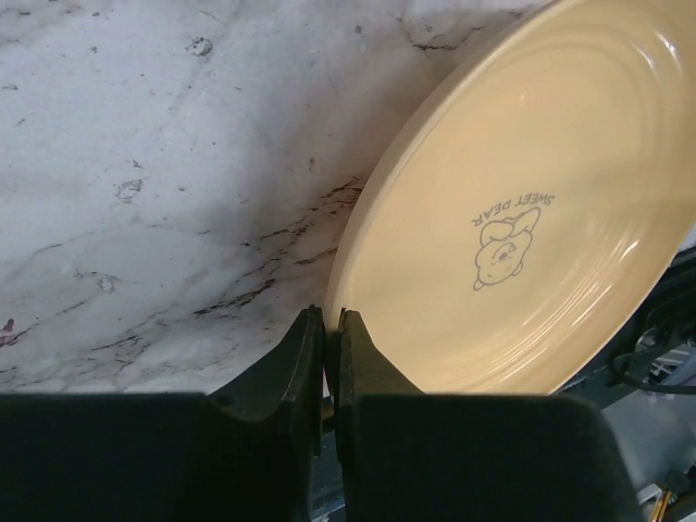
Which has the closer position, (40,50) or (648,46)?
(40,50)

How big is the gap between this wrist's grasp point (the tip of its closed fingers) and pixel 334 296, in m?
0.023

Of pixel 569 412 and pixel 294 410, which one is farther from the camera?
pixel 294 410

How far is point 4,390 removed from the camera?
5.14 inches

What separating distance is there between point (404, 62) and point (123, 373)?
5.70 inches

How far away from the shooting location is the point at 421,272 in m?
0.167

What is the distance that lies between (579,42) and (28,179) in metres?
0.170

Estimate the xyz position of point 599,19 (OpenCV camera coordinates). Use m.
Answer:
(0.078, -0.078, 0.132)

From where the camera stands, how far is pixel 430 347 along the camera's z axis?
0.640 feet

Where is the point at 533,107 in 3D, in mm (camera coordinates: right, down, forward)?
(65, -57, 151)

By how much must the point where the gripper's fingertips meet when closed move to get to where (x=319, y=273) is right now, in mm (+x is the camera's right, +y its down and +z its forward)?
(-6, -16, 19)

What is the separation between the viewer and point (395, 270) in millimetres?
159

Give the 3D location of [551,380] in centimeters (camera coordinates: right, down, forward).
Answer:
(10.9, 6.2, 23.1)

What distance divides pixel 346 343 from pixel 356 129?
0.257 ft

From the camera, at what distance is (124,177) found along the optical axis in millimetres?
120

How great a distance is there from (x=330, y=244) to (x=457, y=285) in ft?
0.193

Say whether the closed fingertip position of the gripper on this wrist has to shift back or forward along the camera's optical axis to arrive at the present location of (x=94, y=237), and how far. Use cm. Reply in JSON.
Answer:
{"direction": "back", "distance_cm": 2.6}

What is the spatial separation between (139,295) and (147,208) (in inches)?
1.17

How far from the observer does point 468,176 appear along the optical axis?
6.03 inches

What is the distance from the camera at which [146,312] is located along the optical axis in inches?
5.56

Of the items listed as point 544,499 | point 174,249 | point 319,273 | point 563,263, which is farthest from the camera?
point 563,263

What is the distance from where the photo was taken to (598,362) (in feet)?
1.092

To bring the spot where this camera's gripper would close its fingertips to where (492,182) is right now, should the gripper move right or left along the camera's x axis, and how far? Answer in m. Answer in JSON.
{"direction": "right", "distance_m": 0.060}

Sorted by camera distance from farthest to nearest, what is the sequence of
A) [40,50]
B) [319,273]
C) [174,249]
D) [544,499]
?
[319,273]
[174,249]
[40,50]
[544,499]

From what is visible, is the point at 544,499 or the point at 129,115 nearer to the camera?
the point at 544,499

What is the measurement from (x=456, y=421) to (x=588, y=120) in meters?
0.175

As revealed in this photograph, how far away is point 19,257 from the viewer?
116 millimetres
